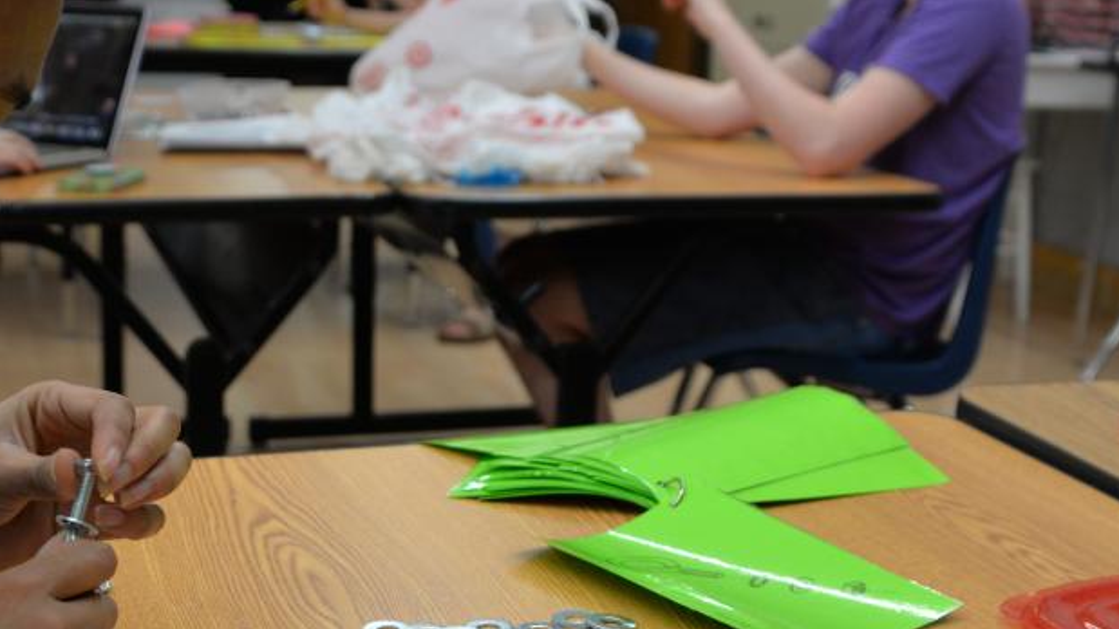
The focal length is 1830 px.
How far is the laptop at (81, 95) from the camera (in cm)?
302.1
